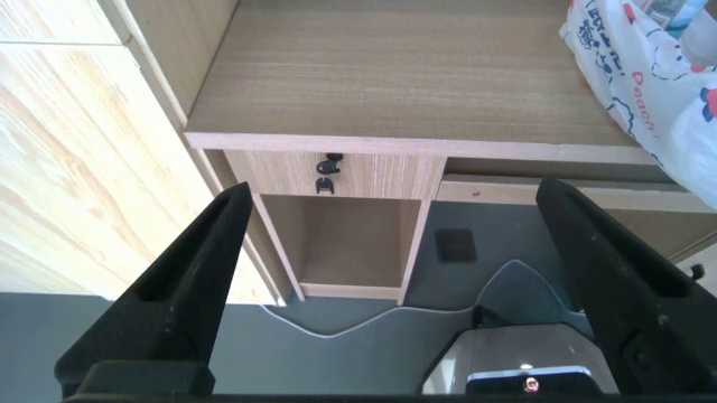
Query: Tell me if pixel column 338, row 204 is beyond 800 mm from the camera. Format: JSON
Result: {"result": true}
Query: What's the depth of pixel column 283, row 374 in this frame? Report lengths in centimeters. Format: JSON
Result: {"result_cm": 94.0}
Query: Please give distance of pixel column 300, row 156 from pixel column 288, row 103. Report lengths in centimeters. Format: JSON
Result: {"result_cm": 6.6}
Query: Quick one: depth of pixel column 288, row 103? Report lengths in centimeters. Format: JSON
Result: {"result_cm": 45.5}
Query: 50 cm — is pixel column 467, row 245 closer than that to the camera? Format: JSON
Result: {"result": false}
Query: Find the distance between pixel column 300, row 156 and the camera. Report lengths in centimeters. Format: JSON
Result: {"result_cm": 47.3}
